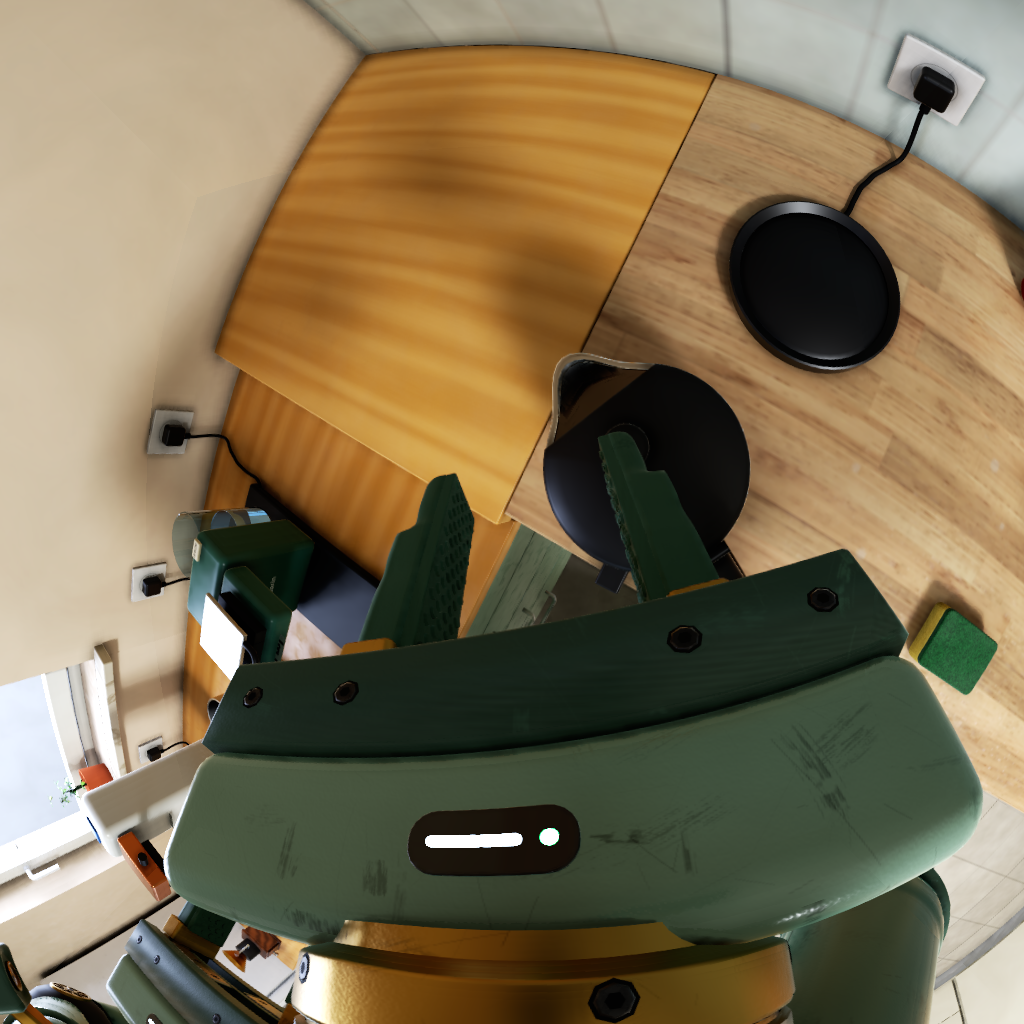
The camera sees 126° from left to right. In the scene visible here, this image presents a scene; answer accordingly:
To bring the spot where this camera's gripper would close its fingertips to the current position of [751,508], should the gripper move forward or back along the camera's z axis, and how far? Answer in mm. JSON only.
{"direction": "forward", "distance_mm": 252}

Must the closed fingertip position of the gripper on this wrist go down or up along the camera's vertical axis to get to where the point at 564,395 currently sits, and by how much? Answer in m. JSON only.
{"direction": "up", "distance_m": 0.060}

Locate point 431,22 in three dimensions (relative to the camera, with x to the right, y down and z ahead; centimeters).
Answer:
(-12.0, -73.1, 41.0)

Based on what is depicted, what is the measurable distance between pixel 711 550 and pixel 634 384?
0.100 metres

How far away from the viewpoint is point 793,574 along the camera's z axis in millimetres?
59

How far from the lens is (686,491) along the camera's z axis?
23.4cm

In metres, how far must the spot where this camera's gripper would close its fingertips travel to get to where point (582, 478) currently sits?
0.108

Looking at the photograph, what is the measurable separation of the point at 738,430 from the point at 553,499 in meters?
0.111

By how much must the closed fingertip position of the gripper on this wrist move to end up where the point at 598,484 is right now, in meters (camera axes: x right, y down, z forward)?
(0.040, -0.004, 0.099)

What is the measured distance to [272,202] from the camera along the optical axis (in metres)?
0.606

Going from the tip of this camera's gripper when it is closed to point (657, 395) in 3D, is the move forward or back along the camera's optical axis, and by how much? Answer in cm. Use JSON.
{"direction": "forward", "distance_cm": 8.4}

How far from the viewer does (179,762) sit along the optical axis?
0.689 m

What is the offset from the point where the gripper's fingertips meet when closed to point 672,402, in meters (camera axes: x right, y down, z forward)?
(0.078, -0.048, 0.081)

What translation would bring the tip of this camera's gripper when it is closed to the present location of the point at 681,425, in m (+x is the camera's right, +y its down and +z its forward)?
(0.082, -0.035, 0.080)

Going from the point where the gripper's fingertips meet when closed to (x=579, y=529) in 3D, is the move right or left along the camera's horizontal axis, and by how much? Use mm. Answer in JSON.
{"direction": "right", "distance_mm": 31}

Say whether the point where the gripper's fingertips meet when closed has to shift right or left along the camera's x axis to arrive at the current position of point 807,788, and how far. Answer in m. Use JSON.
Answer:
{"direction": "right", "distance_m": 0.023}

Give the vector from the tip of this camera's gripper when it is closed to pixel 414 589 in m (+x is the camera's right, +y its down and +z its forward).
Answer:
(-0.029, 0.028, -0.047)

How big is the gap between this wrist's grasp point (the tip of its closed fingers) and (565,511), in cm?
11.4

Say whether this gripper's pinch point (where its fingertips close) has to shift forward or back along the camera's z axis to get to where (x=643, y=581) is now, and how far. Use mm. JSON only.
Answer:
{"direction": "back", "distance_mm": 65}

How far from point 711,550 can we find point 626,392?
98 mm
